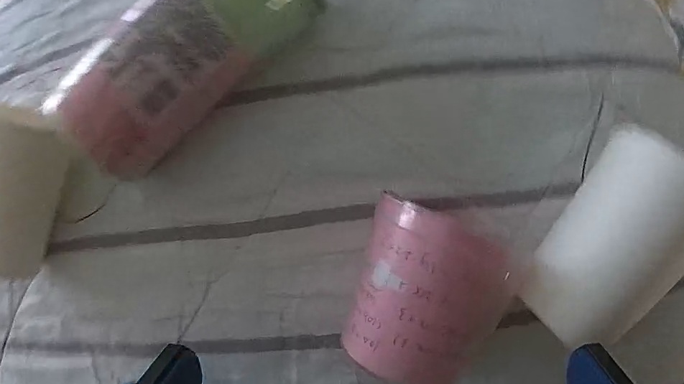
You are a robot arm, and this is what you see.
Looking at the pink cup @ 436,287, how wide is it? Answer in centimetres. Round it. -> Close to 6 centimetres.
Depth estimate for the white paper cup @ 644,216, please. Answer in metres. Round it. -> It's roughly 0.15 metres from the lens.
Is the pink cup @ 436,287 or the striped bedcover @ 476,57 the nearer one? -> The pink cup, it seems.
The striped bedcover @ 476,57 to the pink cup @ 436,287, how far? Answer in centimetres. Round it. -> The distance is about 13 centimetres.
